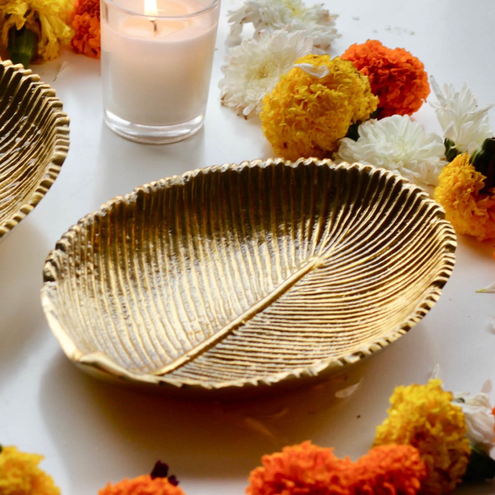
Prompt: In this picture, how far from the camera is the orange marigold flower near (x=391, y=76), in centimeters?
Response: Relative to the camera, the orange marigold flower near (x=391, y=76) sits at a depth of 62.7 centimeters.

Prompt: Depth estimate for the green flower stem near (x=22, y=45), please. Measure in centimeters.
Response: Seen from the camera, the green flower stem near (x=22, y=45) lies at a depth of 64.7 centimeters.

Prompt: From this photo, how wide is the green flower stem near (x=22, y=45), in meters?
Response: Side to side, the width of the green flower stem near (x=22, y=45) is about 0.017 meters.

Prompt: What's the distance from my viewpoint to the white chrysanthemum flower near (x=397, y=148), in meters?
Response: The distance between the lens and the white chrysanthemum flower near (x=397, y=148) is 0.582 meters.

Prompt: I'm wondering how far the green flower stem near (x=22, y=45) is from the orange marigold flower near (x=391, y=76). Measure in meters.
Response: The segment joining the orange marigold flower near (x=391, y=76) and the green flower stem near (x=22, y=45) has a length of 0.213 meters.

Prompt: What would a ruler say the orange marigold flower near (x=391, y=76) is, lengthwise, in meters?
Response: The longest side of the orange marigold flower near (x=391, y=76) is approximately 0.051 meters.

